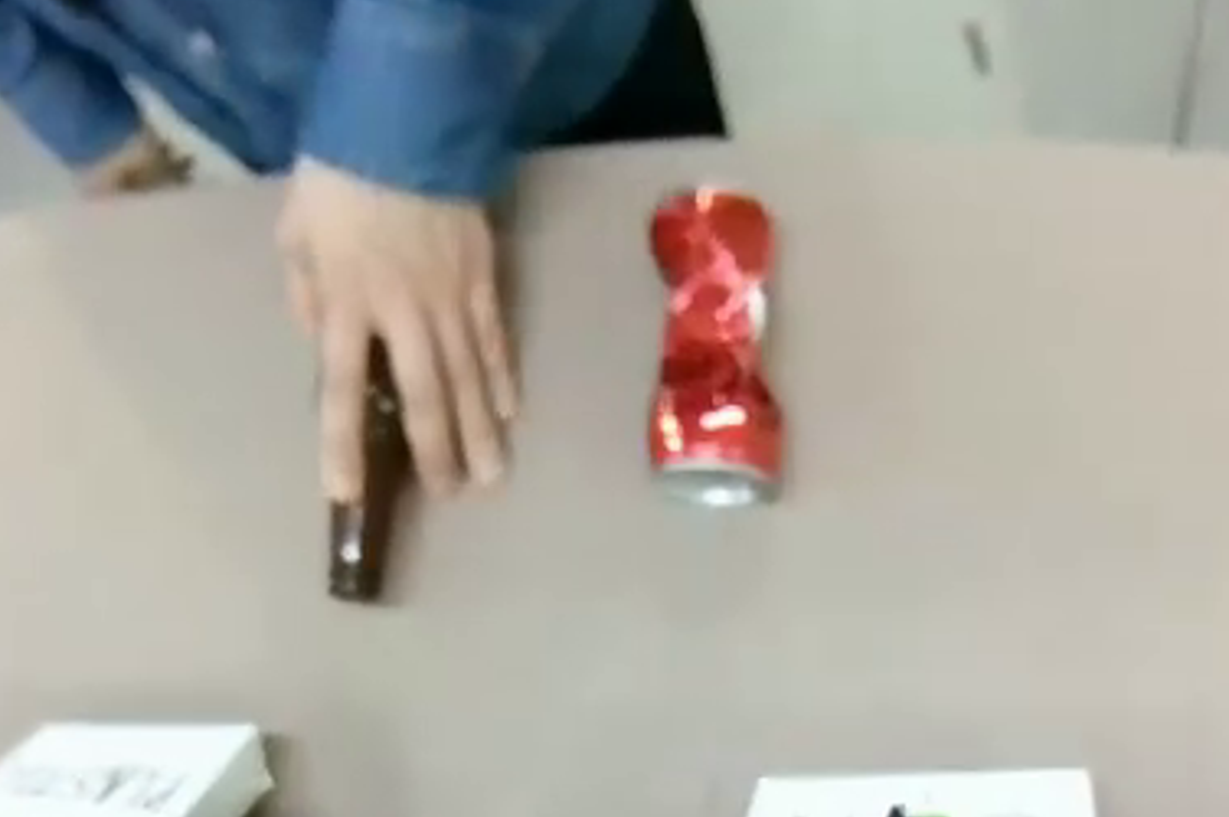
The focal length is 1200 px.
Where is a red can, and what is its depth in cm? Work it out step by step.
Location: (714, 233)
Opposite edges: (717, 191), (717, 504)
Size in the image = 504 - 191 = 313 px
Physical size ≈ 13.3 cm
Distance = focal length * physical size / size in the image = 1200 * 13.3 / 313 = 51.0 cm
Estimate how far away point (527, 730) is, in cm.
50.9
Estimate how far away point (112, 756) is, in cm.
51.3
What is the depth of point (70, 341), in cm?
64.3
